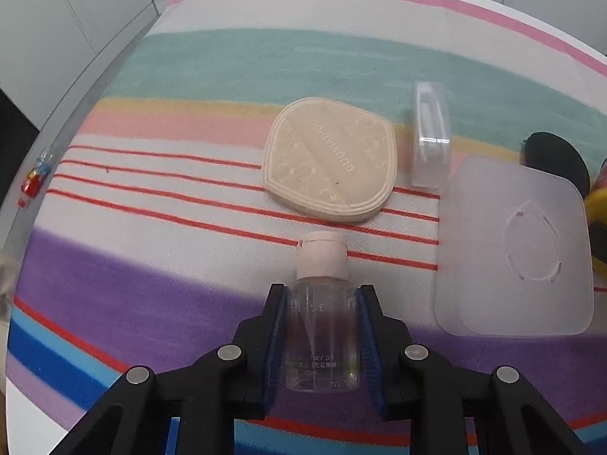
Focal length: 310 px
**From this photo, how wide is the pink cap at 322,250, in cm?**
1.9 cm

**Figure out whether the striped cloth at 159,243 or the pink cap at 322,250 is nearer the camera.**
the pink cap

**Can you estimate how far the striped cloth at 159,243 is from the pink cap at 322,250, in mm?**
85 mm

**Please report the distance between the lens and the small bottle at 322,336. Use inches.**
4.1 in

